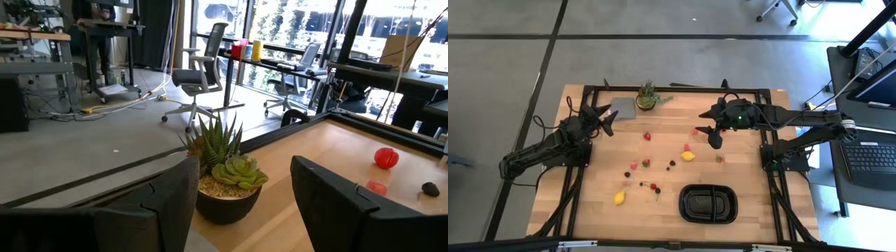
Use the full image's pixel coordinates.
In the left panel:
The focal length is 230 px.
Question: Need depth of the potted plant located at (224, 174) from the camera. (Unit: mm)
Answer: 303 mm

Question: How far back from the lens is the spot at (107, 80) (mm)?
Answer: 3392 mm

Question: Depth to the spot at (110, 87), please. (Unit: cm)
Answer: 319.9 cm

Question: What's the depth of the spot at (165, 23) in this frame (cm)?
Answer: 423.6 cm

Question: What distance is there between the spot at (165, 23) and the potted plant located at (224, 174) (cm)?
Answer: 456.9 cm

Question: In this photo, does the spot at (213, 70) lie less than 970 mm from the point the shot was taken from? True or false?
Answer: false

